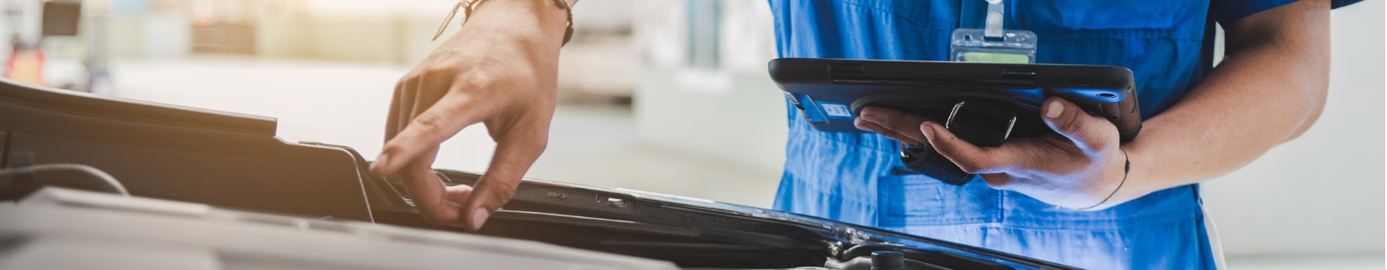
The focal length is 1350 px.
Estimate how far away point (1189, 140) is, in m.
1.060
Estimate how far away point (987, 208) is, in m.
1.159
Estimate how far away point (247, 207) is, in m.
0.810
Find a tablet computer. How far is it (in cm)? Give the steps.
Position in the image: (953, 89)
Endpoints: (776, 83), (1134, 94)
Apparent size = √((1134 - 776)² + (94 - 83)²) = 358 px
Physical size ≈ 23.4 cm
Distance = focal length · physical size / apparent size = 1350 · 23.4 / 358 = 88.2 cm
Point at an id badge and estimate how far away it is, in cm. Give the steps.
Position in the image: (993, 46)
Endpoints: (949, 46), (1035, 48)
Apparent size = √((1035 - 949)² + (48 - 46)²) = 86 px
Physical size ≈ 7.1 cm
Distance = focal length · physical size / apparent size = 1350 · 7.1 / 86 = 111.5 cm
